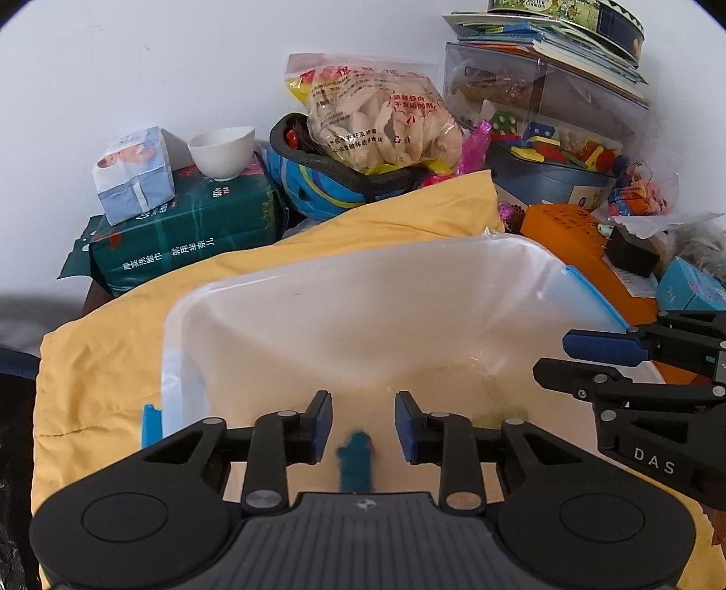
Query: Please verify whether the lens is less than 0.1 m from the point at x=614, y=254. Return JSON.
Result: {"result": false}
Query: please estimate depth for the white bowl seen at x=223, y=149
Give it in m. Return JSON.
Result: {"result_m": 0.37}
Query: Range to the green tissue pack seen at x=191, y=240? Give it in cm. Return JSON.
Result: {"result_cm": 38}
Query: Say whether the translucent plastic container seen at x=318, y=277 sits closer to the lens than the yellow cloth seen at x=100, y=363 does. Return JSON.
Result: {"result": true}
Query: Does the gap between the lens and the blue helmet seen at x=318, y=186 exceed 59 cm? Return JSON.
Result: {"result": false}
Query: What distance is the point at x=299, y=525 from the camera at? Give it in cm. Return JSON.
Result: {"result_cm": 5}
